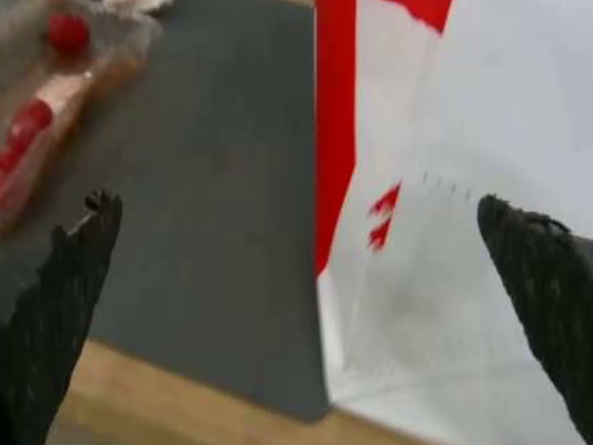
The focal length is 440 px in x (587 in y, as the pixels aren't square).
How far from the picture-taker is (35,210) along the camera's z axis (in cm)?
24.4

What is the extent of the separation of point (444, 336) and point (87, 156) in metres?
0.232

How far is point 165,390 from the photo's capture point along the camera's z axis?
19.8 centimetres

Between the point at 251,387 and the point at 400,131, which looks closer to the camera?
the point at 400,131

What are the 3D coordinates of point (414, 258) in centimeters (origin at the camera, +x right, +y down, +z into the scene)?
(4.4, 1.0, 17.0)

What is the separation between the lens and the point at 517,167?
14.6cm

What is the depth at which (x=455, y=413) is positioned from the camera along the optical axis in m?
0.189

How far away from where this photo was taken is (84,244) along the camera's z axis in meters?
0.101

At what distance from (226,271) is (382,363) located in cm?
9.7

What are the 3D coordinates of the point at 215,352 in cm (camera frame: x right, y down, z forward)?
(-4.0, 4.8, 21.5)

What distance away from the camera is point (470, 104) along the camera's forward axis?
144 millimetres

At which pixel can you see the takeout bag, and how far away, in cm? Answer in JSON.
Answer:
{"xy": [536, 111], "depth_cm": 13.8}

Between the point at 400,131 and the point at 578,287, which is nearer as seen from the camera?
the point at 578,287

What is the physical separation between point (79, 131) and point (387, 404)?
238 mm

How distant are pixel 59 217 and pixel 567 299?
244mm

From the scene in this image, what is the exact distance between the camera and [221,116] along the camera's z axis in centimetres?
34.1

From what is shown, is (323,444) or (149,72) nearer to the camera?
(323,444)

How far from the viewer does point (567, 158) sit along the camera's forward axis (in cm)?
14.0
